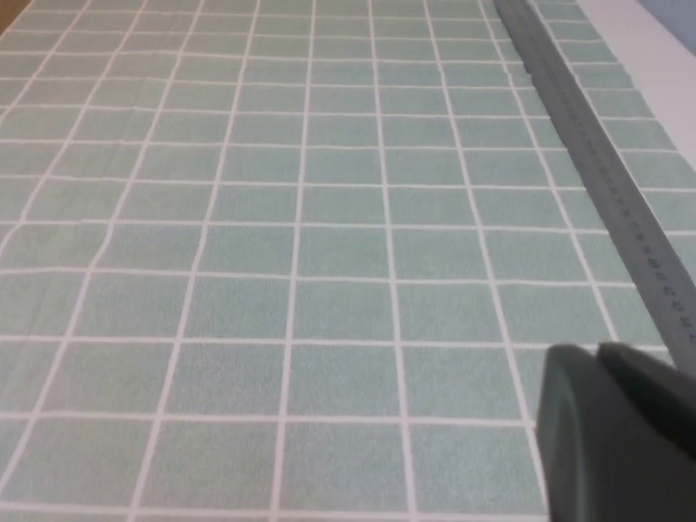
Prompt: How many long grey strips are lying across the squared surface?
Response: Just one

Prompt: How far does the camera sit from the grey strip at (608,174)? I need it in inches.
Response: 15.3 in or so.

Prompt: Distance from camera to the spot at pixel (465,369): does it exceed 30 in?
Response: Nope.

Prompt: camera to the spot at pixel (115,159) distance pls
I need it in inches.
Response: It's about 15.3 in away.

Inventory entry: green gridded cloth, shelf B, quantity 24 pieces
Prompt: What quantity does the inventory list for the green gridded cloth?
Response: 24 pieces

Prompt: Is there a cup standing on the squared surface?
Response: No, there is no cup on it.

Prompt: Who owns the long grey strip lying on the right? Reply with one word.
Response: Unknown

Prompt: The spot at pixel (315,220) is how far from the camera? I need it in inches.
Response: Somewhere near 13.8 in.

